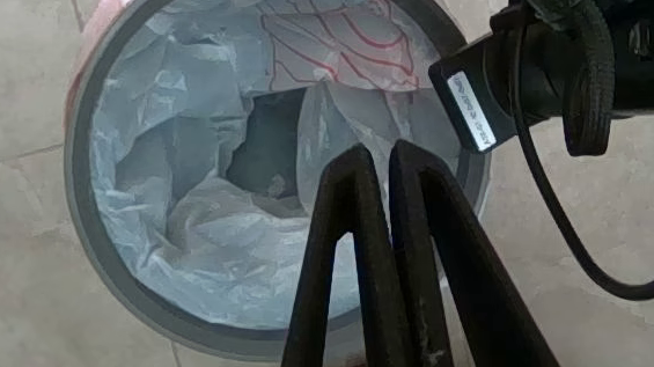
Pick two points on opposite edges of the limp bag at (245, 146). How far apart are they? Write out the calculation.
True size: about 22.9 cm
Endpoints: (124, 262), (394, 5)
Size in the image = sqrt((394 - 124)^2 + (262 - 5)^2) = 373 px
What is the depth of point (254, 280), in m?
0.475
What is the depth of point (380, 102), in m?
0.518
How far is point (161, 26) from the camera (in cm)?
44.8
